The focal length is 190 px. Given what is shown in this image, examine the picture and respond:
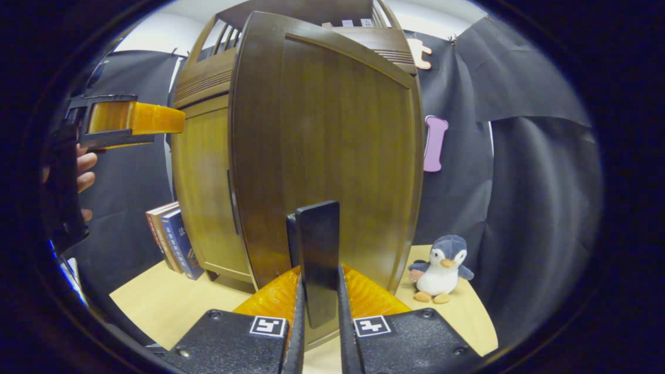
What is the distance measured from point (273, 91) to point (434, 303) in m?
0.61

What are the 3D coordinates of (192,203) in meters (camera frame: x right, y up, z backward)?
(-0.342, -0.043, -0.370)

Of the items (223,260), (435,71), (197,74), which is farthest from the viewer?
(435,71)

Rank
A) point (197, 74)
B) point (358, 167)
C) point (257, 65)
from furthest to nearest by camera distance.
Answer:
point (197, 74), point (358, 167), point (257, 65)

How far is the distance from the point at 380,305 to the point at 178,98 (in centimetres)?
58.0

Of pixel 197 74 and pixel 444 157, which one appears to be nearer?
pixel 197 74

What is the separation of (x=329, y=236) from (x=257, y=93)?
12.7 cm

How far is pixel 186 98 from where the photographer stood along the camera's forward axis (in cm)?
30.7

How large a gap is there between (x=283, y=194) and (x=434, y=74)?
978 millimetres

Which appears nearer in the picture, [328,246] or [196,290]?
[328,246]

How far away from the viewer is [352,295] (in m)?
0.09

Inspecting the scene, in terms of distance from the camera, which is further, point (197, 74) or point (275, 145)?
point (197, 74)

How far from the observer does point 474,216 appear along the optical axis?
0.77m

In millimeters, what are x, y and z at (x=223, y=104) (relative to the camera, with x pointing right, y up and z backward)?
(-221, 198, -307)

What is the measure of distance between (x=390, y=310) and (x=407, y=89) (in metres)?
0.31

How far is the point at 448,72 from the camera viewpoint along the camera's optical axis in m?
0.64

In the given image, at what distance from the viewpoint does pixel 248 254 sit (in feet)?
0.42

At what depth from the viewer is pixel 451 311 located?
0.32m

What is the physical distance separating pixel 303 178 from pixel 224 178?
27.5cm

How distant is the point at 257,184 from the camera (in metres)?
0.13

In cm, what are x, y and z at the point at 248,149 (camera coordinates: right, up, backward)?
(-5.9, 3.1, -12.2)

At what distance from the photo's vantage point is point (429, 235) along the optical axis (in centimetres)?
84.8

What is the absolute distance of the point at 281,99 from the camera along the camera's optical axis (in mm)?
130
